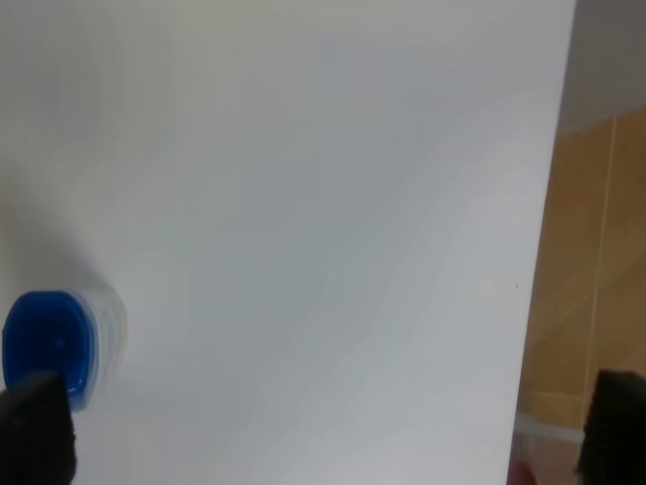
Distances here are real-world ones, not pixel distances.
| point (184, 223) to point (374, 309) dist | 0.141 metres |
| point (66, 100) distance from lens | 0.419 metres |
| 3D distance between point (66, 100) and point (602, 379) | 0.383 metres |
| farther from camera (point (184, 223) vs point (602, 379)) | Point (184, 223) |
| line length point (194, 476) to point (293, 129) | 0.235 metres |
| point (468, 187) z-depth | 0.480 metres |
